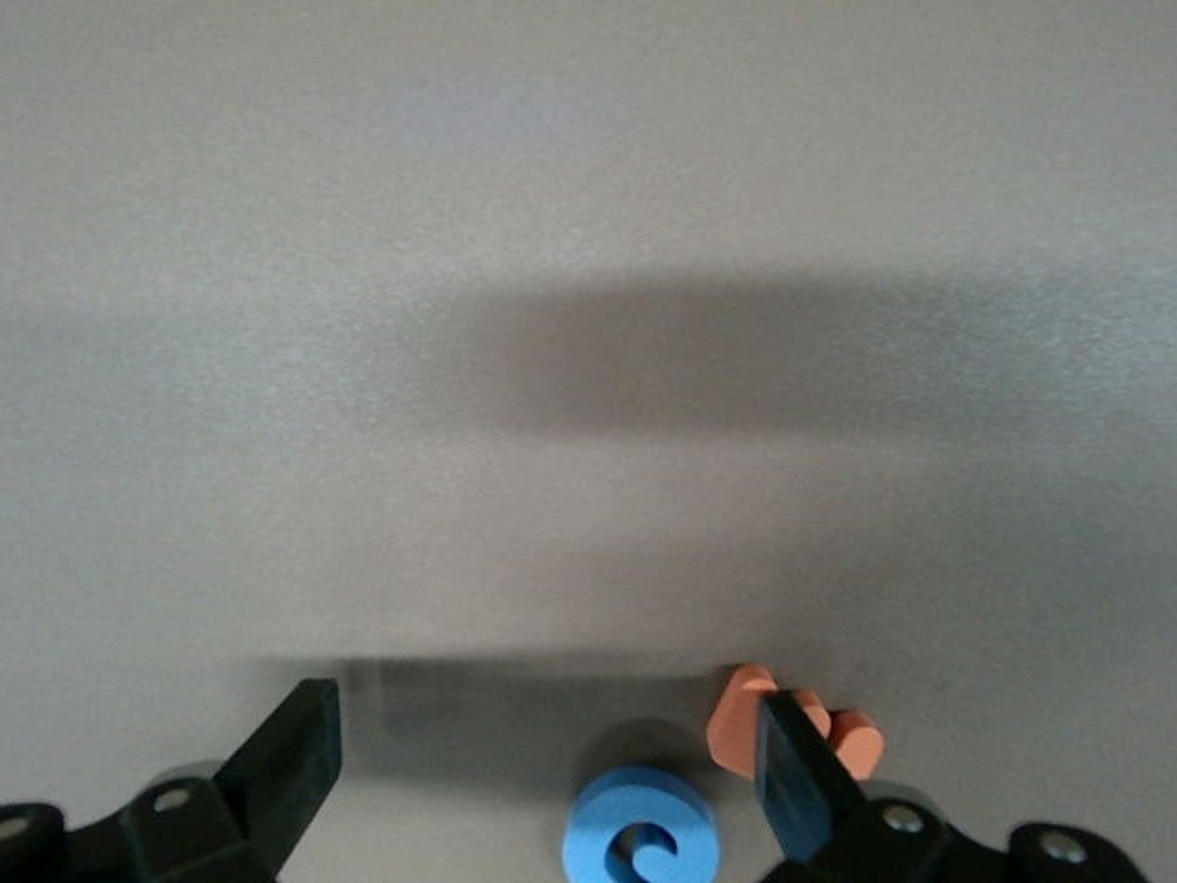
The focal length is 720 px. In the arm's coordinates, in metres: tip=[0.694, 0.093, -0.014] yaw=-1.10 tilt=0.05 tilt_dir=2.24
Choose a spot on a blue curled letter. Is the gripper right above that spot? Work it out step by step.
Blue curled letter: pixel (651, 801)
Going straight down, the gripper lands at: (549, 718)
Error right in the image ≈ 0.024 m
Error up in the image ≈ -0.011 m
Image right, in the arm's axes = (cos(yaw), sin(yaw)) = (cos(-1.10), sin(-1.10)) = (0.454, -0.891)
Image up, in the arm's axes = (-sin(yaw), cos(yaw)) = (0.891, 0.454)
Move = error right × image right + error up × image up = 0.024 × (0.454, -0.891) + (-0.011) × (0.891, 0.454) = (0.001, -0.026) m
New position = tip + move = (0.694, 0.093) + (0.001, -0.026) = (0.695, 0.067) m
Distance to move = √(0.001² + (-0.026)²) = 0.026 m
Lined up (within 0.02 m)? 0.026 ≥ 0.02, so no
